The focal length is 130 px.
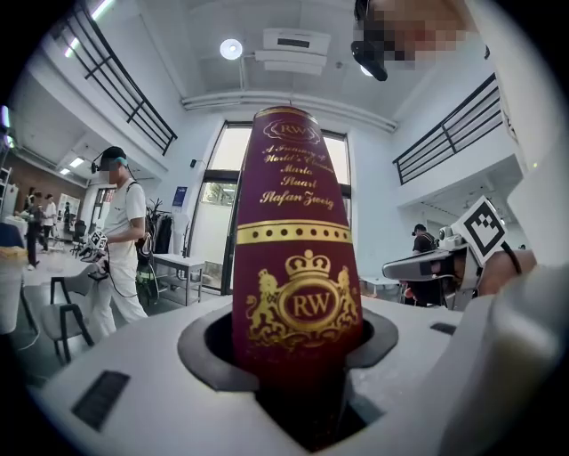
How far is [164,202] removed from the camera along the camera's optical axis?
245.1 centimetres

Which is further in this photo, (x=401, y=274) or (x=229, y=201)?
(x=229, y=201)

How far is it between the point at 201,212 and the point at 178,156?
1667mm

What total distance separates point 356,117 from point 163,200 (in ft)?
17.851

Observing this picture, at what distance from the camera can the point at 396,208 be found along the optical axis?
2810 millimetres

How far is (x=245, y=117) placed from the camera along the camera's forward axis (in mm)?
3162

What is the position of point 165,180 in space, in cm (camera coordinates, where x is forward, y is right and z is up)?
(253.5, -294.2, 114.2)

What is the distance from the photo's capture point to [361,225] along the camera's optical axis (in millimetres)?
2683

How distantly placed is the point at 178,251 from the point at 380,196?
459.3 centimetres

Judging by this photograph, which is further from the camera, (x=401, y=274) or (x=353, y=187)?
(x=353, y=187)

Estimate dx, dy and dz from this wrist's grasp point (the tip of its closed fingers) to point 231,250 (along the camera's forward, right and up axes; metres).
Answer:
(2.592, -1.167, -0.445)

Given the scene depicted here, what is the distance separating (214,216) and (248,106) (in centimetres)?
316.4

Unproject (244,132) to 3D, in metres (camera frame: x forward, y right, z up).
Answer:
(3.284, -1.210, 2.708)

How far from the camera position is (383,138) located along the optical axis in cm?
317.1

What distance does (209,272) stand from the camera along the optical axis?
2.663 m

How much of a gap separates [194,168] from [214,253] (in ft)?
6.640

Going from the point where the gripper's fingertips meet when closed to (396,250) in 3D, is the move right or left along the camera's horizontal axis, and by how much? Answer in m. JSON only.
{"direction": "right", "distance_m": 2.606}

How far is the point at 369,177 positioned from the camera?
9.494ft

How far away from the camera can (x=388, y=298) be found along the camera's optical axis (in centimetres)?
227.0

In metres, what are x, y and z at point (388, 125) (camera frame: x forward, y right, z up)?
(2.869, 3.034, 3.052)

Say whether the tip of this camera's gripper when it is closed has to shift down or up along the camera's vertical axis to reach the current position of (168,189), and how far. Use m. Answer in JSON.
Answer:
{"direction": "up", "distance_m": 0.945}

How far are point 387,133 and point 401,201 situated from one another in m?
2.417

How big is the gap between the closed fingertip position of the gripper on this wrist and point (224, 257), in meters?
2.899

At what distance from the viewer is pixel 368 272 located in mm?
2535

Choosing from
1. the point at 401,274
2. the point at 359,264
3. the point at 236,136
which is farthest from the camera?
the point at 236,136

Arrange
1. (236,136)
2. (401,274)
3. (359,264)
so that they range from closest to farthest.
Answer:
(401,274), (359,264), (236,136)

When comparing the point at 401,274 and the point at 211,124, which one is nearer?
the point at 401,274
